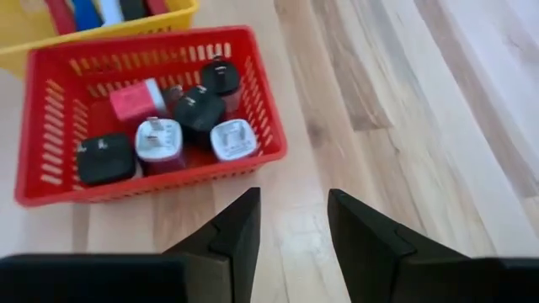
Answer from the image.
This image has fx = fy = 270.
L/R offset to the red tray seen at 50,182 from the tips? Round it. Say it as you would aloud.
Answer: fifteen centimetres to the left
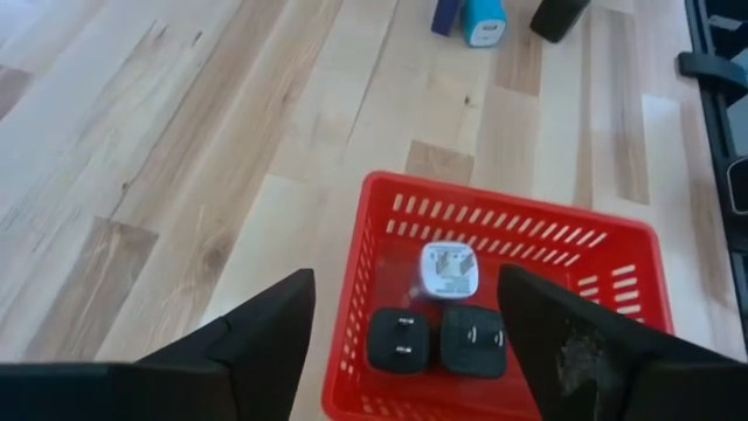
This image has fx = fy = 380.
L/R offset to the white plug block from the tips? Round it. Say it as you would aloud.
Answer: three centimetres to the right
